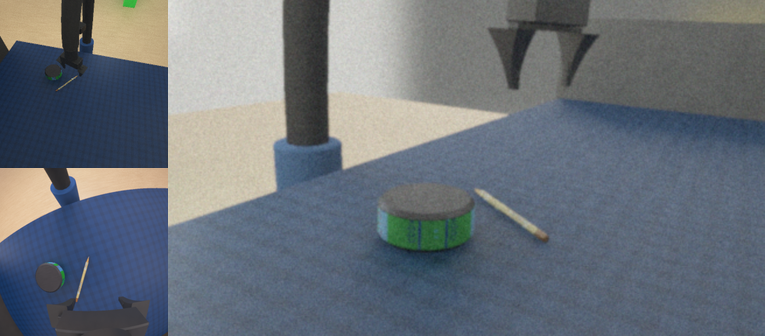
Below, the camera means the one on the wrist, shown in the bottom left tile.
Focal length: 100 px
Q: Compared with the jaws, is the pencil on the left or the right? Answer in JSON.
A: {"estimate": "left"}
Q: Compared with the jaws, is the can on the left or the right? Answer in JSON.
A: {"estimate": "left"}
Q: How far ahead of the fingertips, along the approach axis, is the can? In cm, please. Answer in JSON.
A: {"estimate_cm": 9.2}
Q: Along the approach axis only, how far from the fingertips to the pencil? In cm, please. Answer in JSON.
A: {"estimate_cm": 11.9}
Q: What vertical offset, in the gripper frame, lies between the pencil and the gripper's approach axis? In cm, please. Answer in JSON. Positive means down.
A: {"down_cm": -0.2}
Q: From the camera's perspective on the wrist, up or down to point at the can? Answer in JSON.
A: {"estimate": "up"}
